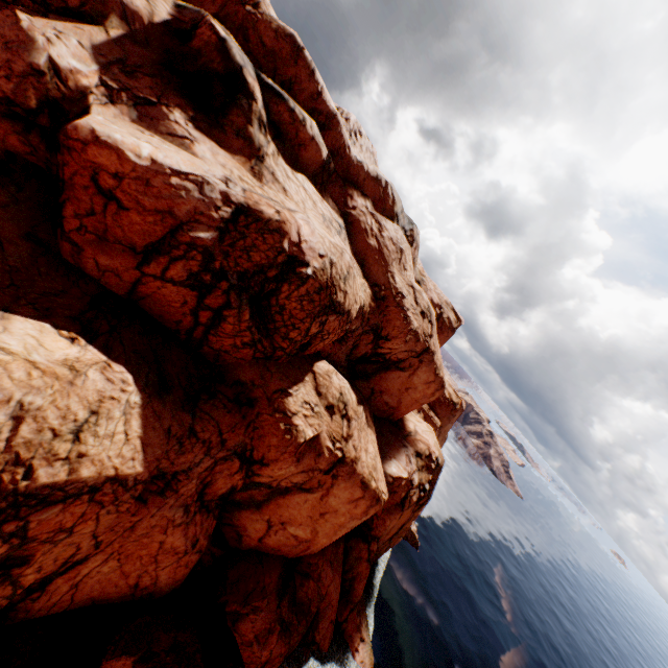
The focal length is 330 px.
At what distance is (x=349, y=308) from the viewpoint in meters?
22.9

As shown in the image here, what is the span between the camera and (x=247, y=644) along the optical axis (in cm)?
2206

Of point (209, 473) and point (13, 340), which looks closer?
point (13, 340)

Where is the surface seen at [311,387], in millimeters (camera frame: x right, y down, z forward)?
(-1542, 3694, 22953)

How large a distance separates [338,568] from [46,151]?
34.5m

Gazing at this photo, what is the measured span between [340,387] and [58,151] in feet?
65.4

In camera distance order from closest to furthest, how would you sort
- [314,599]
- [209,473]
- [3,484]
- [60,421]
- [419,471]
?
[3,484] < [60,421] < [209,473] < [314,599] < [419,471]

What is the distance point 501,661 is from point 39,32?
78843 mm

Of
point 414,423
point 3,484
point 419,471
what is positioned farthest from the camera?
point 414,423

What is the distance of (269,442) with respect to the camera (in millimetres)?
19469

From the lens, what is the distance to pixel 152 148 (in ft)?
49.4

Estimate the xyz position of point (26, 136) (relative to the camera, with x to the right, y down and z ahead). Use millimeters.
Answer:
(-13172, -8476, 14312)

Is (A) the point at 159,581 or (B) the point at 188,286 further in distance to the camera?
(A) the point at 159,581

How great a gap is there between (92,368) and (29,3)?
18.4 meters

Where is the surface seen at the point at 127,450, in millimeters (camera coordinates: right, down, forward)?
(-7999, 4516, 12961)

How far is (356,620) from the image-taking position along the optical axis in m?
31.7

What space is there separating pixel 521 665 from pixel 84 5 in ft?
285

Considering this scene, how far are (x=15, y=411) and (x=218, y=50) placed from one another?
21979 mm

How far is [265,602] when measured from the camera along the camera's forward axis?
23234 millimetres

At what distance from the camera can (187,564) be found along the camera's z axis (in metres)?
19.7

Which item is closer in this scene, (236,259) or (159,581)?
(236,259)

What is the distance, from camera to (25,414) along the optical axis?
10328 mm

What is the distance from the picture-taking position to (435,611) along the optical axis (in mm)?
45125
